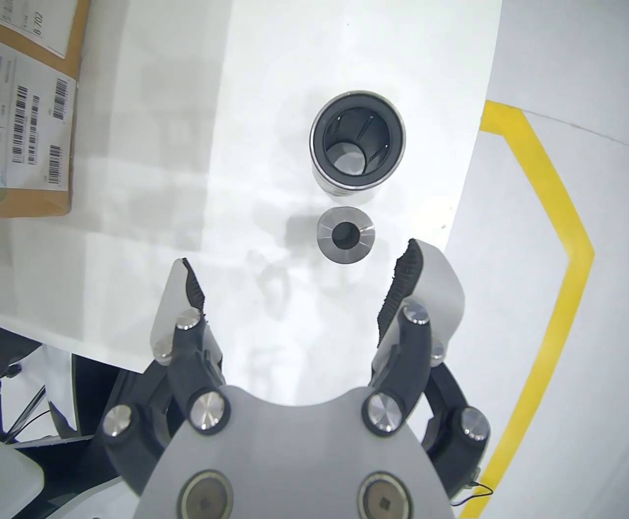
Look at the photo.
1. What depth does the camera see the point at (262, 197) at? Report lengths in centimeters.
approximately 20.0 centimeters
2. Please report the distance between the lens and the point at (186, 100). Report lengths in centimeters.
approximately 19.1 centimeters
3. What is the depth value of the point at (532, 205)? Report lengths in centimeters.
approximately 70.1 centimeters
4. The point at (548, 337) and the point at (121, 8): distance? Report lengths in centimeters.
approximately 129.7 centimeters
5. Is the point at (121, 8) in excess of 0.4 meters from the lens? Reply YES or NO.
NO
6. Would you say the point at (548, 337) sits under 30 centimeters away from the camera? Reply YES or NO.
NO
